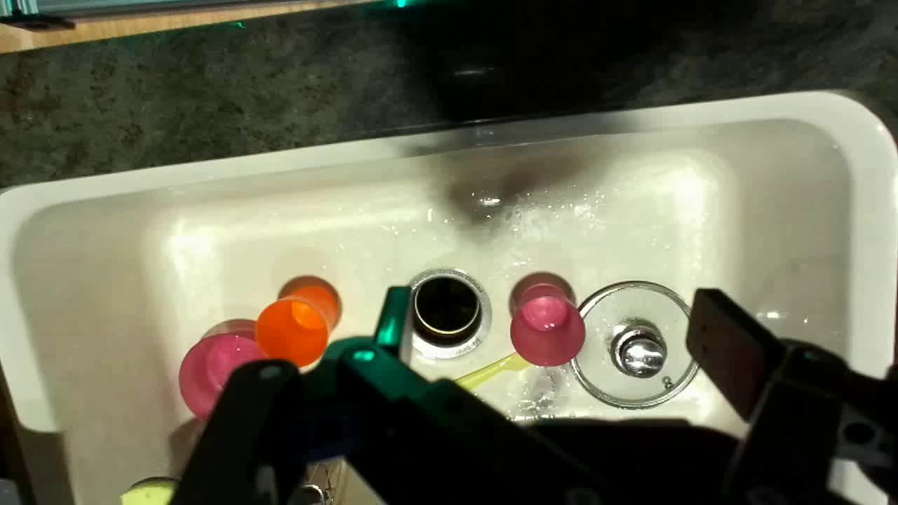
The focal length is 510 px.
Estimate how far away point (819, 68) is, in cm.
36.1
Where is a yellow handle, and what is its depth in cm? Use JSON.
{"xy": [478, 376], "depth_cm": 62.8}
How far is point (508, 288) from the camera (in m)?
0.603
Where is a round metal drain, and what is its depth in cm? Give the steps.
Pixel: (453, 311)
Endpoints: (449, 269), (453, 357)
Span in pixels = √((453 − 449)² + (357 − 269)²) = 88 px
Actual span ≈ 10.8 cm
Distance from the camera = focal length × actual span / span in pixels = 510 × 10.8 / 88 = 62.6 cm
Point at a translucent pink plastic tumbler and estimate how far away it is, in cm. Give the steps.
Pixel: (547, 321)
Endpoints: (547, 282), (547, 365)
Span in pixels = 365 − 282 = 83 px
Actual span ≈ 9.4 cm
Distance from the camera = focal length × actual span / span in pixels = 510 × 9.4 / 83 = 57.8 cm
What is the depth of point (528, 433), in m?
0.085
